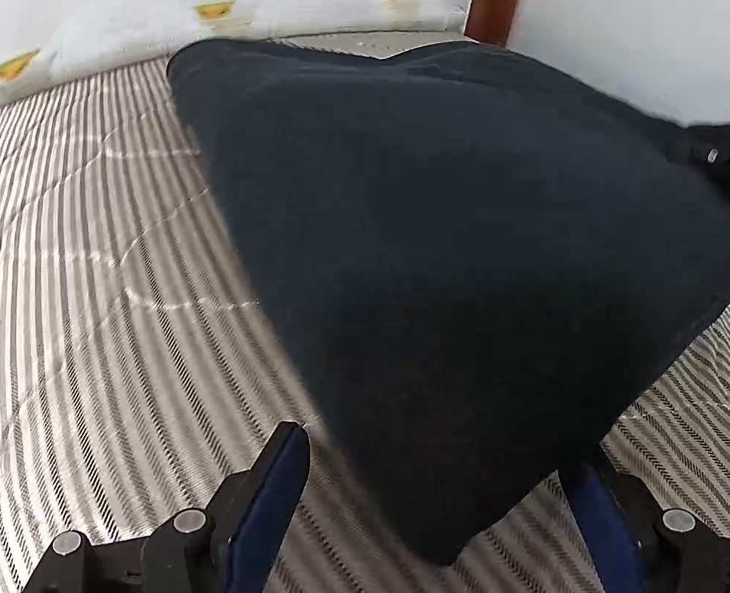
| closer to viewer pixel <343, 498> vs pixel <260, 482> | pixel <260, 482> |
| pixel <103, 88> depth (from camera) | 36.5 cm |
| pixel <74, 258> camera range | 19.8 cm |
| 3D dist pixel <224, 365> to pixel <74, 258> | 11.2 cm |
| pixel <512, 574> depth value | 11.4 cm |
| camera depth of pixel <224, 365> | 16.3 cm |
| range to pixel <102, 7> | 38.2 cm |
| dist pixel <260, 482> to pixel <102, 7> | 55.7 cm |
